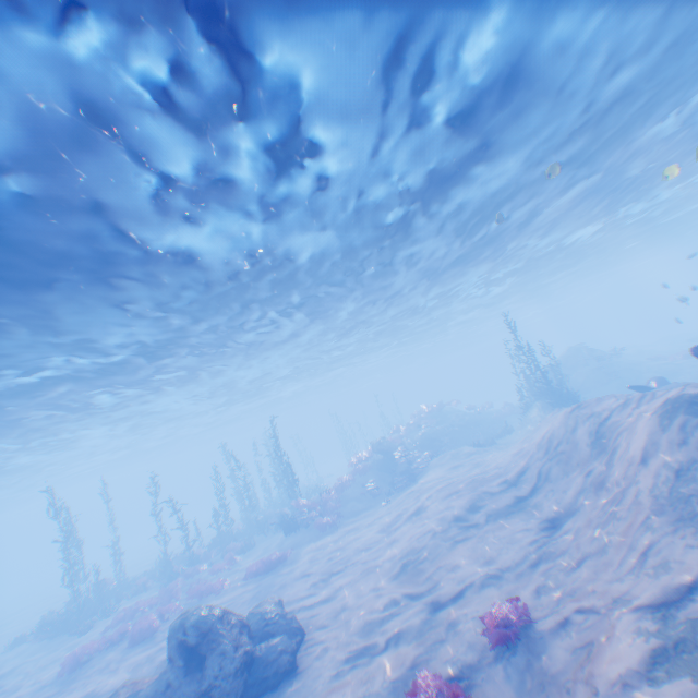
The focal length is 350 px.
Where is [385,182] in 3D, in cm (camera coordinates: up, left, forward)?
(574, -126, 1205)

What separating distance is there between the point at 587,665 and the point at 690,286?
20.3m

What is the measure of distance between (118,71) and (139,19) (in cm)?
99

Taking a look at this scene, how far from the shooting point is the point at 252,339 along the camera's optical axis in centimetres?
2258

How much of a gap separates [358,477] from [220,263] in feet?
64.7

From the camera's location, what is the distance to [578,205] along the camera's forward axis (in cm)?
2106

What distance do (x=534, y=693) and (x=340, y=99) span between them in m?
12.4

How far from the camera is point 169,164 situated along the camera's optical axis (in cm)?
832

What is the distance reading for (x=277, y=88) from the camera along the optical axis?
7.55 meters

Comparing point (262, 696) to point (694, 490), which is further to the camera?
point (262, 696)

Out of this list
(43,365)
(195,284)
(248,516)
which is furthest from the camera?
(248,516)

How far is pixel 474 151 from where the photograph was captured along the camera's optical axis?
12.2m

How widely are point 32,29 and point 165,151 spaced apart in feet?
9.03

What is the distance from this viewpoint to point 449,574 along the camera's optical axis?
1025 cm

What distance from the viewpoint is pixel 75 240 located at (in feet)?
31.1

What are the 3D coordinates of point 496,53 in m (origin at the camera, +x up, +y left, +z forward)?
(7.39, -3.70, 8.74)

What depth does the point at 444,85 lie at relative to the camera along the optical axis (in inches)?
357

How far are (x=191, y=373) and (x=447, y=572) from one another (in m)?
20.6

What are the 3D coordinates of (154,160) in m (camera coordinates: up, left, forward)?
(4.36, 4.51, 8.09)

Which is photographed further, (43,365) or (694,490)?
(43,365)

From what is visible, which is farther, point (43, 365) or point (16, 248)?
point (43, 365)

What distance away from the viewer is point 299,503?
76.8 ft

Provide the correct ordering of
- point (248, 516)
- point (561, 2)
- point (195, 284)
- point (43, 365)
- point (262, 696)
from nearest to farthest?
1. point (561, 2)
2. point (262, 696)
3. point (195, 284)
4. point (43, 365)
5. point (248, 516)
